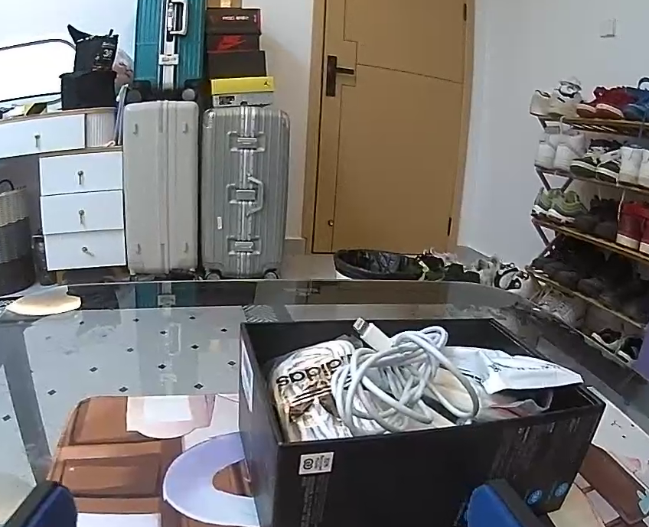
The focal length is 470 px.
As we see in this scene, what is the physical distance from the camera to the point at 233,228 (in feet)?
6.111

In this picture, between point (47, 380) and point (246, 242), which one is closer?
point (47, 380)

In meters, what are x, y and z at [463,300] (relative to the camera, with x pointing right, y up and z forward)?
(0.191, -0.047, 0.626)

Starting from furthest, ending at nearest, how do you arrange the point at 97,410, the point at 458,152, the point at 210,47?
the point at 458,152
the point at 210,47
the point at 97,410

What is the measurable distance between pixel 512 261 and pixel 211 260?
4.891 ft

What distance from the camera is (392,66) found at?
237.3cm

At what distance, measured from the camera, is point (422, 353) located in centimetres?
22.9

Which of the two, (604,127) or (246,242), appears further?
(246,242)

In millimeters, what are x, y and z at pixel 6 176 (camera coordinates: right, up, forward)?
(-1515, 496, 1893)

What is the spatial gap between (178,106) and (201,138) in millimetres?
159

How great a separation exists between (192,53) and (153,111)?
29.0cm

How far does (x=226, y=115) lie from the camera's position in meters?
1.751

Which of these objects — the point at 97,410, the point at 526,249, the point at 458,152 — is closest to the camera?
the point at 97,410

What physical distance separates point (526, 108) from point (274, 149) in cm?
130.1

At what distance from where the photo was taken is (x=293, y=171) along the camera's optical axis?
7.854 feet

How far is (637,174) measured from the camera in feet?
4.150

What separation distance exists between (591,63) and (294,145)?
1502 mm

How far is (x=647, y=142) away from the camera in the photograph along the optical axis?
1290 millimetres

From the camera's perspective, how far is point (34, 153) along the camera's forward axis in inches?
61.41

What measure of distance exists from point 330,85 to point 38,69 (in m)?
1.427

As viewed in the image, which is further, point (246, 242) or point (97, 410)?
point (246, 242)

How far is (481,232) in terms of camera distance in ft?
8.382

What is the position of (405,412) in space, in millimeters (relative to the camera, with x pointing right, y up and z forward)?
(39, -70, 213)
